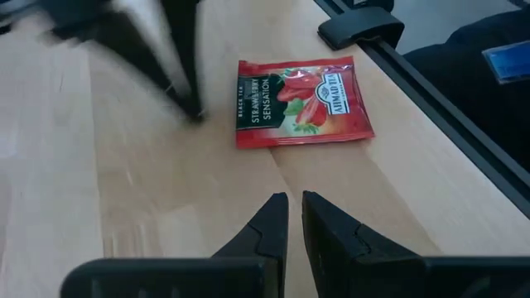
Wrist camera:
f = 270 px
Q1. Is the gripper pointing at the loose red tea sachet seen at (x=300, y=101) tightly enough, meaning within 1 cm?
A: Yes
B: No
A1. B: No

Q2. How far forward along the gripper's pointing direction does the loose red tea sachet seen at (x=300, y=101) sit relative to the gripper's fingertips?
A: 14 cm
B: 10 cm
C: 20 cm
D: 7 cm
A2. D: 7 cm

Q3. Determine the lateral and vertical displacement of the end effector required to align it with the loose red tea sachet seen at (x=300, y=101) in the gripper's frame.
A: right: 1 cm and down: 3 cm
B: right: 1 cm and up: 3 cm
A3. B: right: 1 cm and up: 3 cm

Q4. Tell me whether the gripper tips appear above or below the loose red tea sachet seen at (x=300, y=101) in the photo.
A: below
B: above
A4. A: below

